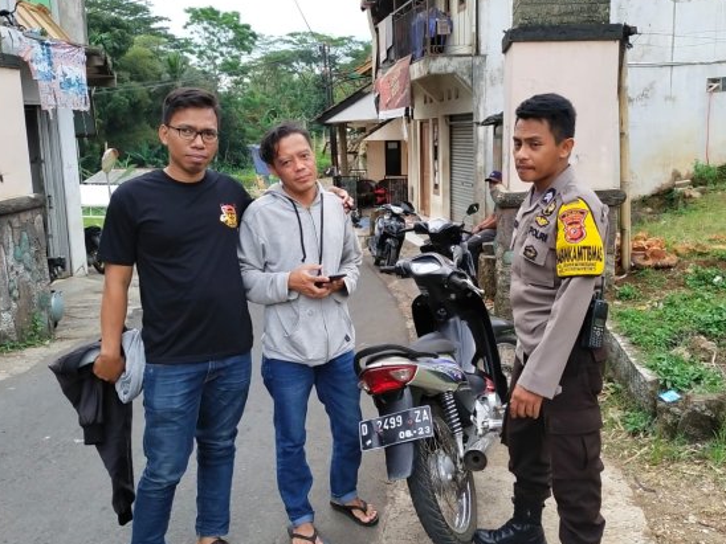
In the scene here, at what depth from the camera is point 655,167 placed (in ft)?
40.4

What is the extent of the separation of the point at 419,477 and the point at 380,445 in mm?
213

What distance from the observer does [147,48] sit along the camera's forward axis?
37338 millimetres

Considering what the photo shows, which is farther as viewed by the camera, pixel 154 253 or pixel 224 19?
pixel 224 19

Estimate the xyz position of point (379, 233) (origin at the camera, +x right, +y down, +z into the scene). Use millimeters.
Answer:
(260, -592, 10896)

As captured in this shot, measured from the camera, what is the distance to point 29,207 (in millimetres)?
6893

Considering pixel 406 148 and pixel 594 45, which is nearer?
pixel 594 45

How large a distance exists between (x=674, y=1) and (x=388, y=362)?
11424 mm

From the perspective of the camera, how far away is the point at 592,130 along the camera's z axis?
568cm

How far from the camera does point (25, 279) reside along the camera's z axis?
6.86 metres

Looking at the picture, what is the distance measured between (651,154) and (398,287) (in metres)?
5.80

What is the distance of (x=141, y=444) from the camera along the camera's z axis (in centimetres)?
438

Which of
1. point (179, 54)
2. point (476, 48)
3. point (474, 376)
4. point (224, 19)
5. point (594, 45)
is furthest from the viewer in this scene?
point (224, 19)

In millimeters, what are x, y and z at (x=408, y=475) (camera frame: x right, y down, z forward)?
(185, 819, 2837)

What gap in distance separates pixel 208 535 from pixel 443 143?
1391 cm

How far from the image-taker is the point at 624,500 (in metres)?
3.35

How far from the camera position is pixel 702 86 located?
12.0 metres

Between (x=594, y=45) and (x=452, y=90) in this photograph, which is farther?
(x=452, y=90)

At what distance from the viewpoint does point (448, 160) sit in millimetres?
15901

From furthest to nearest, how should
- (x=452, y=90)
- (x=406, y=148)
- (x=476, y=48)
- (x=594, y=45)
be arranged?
(x=406, y=148) → (x=452, y=90) → (x=476, y=48) → (x=594, y=45)

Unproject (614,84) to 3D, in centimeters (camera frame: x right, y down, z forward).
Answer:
(204, -153, 565)

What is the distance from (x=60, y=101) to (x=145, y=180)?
744 centimetres

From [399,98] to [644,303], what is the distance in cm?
1022
